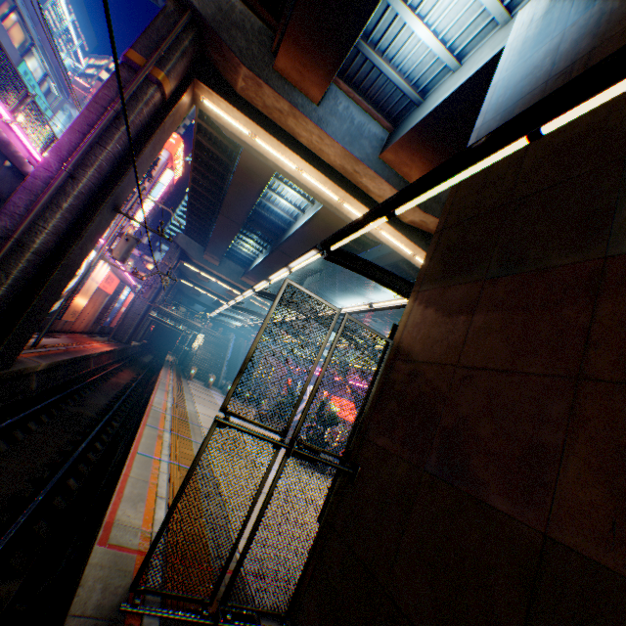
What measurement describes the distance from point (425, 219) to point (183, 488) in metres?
14.8

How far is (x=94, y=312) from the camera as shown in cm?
2730

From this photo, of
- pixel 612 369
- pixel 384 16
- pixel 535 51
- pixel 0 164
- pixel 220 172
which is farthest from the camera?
pixel 220 172

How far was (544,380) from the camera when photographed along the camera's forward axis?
3.48 metres

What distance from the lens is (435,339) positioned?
5.23 metres

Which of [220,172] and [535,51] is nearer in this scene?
[535,51]

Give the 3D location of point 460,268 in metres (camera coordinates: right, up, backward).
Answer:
(2.62, 0.79, -5.58)

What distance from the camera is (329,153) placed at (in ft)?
45.0

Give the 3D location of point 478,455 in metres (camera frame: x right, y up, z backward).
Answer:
(1.96, -1.68, -3.69)

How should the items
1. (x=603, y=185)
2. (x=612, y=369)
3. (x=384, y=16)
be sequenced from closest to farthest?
1. (x=612, y=369)
2. (x=603, y=185)
3. (x=384, y=16)

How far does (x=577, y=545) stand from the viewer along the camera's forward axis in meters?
2.63

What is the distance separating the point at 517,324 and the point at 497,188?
307 centimetres

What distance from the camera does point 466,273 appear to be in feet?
17.7

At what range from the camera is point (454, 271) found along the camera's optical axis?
567 centimetres

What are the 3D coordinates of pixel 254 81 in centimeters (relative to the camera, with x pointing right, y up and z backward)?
(-223, 885, -1198)

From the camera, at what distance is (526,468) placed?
3.21 m

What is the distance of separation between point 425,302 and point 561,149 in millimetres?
3130

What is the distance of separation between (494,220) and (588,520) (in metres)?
4.44

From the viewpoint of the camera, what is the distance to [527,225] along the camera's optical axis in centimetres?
475

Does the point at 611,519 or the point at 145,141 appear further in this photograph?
the point at 145,141

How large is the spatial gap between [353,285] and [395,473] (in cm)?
2897

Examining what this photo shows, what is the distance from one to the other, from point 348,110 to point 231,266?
32.0m

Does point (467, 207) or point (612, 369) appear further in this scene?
point (467, 207)
